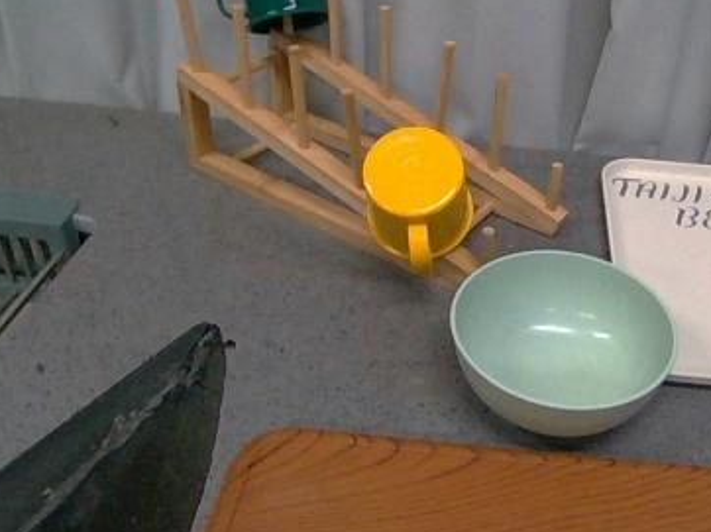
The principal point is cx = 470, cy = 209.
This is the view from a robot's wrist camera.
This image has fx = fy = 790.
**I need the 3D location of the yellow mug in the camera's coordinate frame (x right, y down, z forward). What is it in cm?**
(-3.7, -2.8, 51.4)

